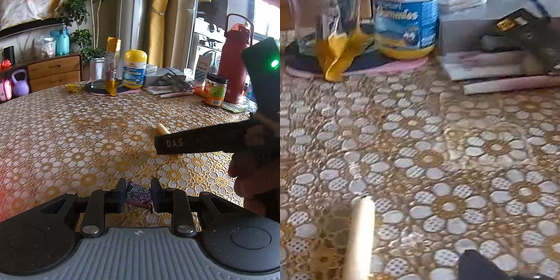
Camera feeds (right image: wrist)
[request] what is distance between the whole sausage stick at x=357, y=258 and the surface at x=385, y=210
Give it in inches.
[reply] 1.8 inches
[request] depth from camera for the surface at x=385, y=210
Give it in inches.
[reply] 8.6 inches
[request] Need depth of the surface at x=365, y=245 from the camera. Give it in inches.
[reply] 7.2 inches
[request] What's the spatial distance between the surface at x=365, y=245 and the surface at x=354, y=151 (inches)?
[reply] 3.7 inches
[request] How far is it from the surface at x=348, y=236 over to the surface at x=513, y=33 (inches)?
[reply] 10.0 inches
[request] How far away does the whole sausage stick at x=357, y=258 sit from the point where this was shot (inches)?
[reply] 6.9 inches
